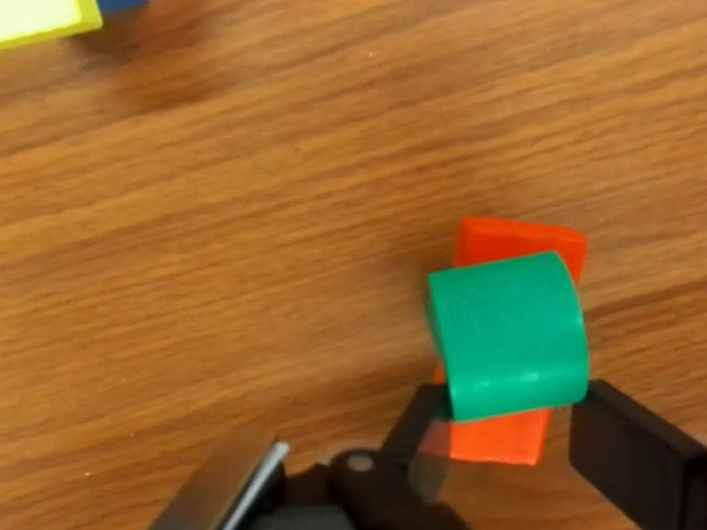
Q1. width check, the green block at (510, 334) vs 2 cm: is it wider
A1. Yes.

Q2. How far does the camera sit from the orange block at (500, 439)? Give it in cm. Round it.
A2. 18 cm.

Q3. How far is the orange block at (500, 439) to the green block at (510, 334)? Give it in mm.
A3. 43 mm.

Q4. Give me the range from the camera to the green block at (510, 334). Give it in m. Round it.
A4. 0.15 m.

